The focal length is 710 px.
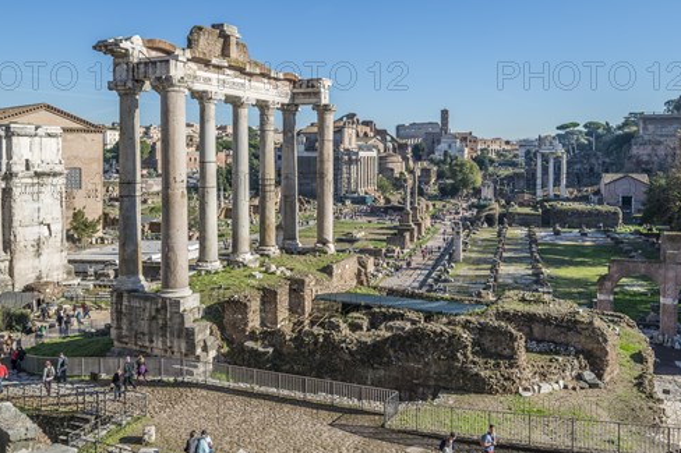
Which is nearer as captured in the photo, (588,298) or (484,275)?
(588,298)

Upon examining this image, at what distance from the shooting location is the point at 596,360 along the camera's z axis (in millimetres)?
19292

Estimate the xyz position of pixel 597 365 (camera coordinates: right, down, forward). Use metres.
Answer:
(6.99, 3.79, 19.25)

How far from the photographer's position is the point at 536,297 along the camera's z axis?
23644 mm

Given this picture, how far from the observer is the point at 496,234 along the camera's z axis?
78.3m

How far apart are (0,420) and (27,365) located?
694 cm

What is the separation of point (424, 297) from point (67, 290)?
73.3 feet

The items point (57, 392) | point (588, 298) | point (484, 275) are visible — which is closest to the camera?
point (57, 392)

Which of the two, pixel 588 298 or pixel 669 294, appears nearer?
pixel 669 294

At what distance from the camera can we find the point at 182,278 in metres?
19.5

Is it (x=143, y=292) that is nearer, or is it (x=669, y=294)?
(x=143, y=292)

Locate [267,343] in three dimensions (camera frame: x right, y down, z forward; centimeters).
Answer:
(-199, 319, 1948)

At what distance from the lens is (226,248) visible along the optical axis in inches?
2112

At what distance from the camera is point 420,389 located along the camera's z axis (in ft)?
57.0

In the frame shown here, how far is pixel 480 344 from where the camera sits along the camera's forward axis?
57.7 feet

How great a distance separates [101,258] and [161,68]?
31.8 m

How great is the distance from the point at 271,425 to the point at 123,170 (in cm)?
887

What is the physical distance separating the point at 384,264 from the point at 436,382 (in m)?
35.6

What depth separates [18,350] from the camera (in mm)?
20389

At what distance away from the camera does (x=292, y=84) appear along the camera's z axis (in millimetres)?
27677

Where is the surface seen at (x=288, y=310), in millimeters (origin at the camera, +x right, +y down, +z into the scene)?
(-1626, 2604, 22242)

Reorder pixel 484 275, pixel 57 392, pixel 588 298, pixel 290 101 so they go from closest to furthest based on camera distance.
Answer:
pixel 57 392 < pixel 290 101 < pixel 588 298 < pixel 484 275

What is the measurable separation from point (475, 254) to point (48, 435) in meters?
48.4
